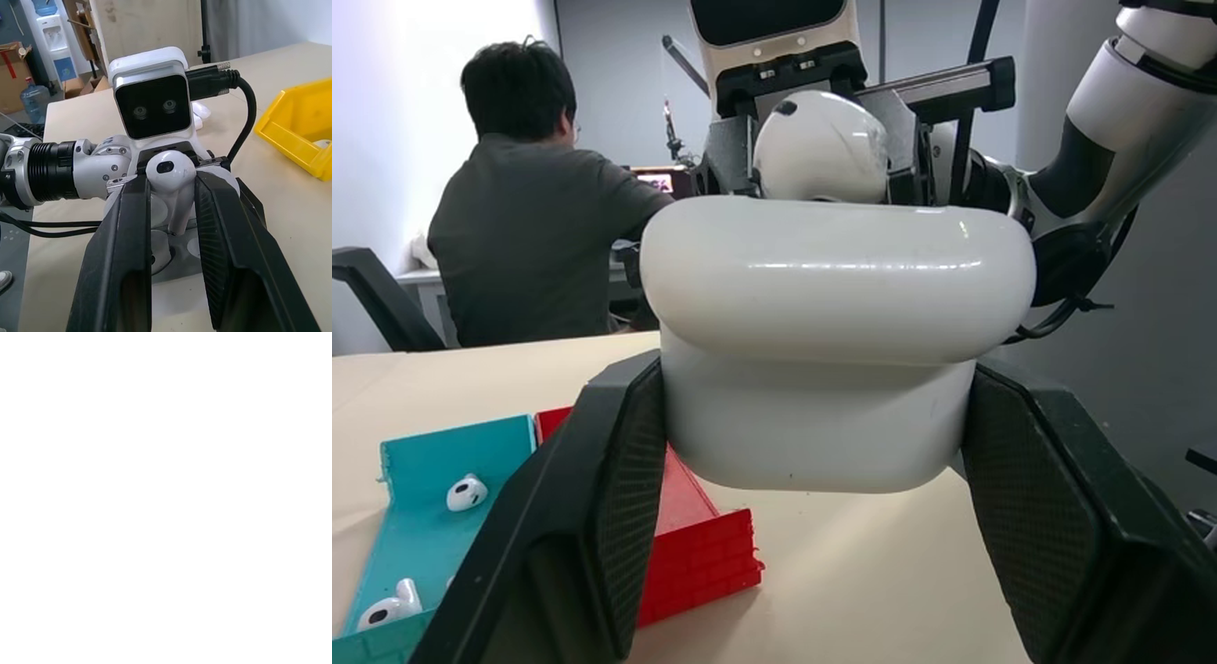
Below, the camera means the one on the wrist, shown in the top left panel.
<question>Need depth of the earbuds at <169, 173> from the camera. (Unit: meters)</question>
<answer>approx. 0.097 meters</answer>
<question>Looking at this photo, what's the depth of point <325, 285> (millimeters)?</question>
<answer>approx. 227 millimeters</answer>
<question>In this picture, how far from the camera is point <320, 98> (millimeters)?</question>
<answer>approx. 394 millimeters</answer>
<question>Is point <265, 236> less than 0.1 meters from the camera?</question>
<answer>yep</answer>
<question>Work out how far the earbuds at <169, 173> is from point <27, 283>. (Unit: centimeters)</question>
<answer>approx. 26.2 centimeters</answer>
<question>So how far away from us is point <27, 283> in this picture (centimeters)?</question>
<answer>approx. 27.9 centimeters</answer>
